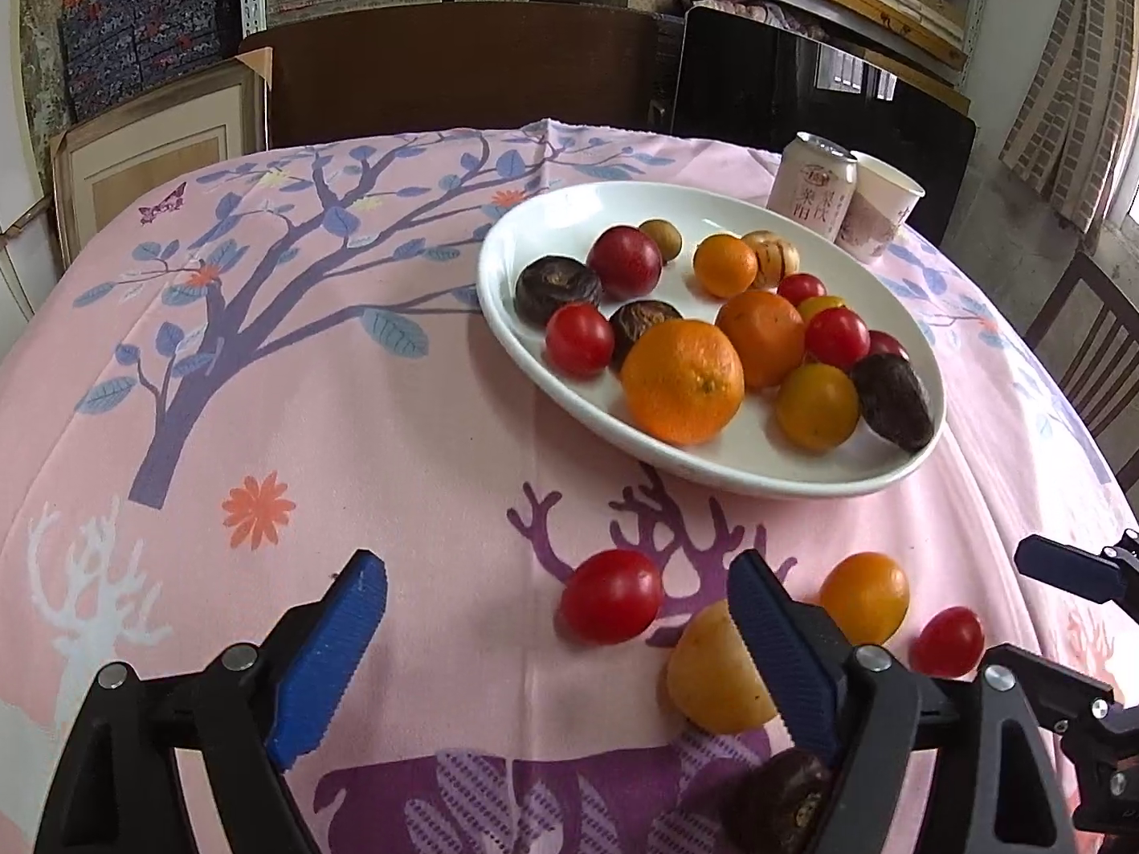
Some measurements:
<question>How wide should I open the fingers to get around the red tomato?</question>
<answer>3.1 cm</answer>
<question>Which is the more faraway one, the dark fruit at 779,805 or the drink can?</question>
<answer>The drink can</answer>
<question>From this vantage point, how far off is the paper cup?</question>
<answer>30.5 cm</answer>
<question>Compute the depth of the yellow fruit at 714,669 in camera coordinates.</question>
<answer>11.8 cm</answer>
